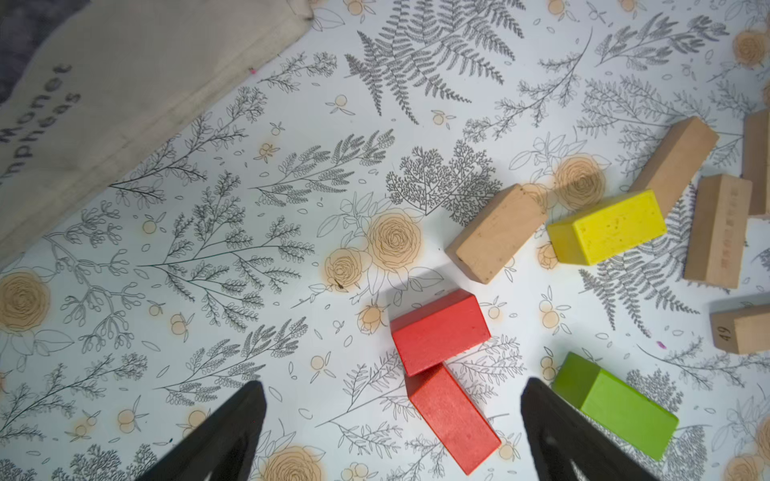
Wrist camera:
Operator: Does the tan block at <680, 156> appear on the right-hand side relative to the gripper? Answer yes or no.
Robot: yes
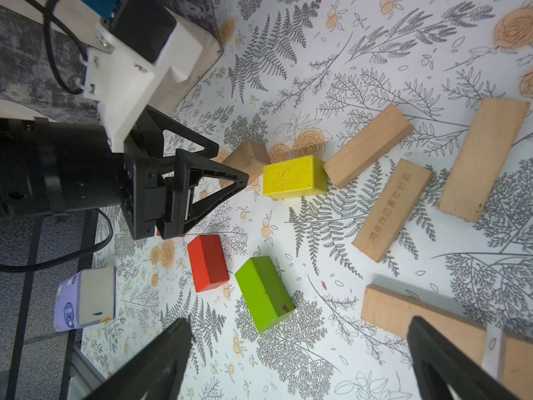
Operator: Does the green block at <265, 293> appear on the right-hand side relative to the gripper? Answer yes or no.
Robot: no
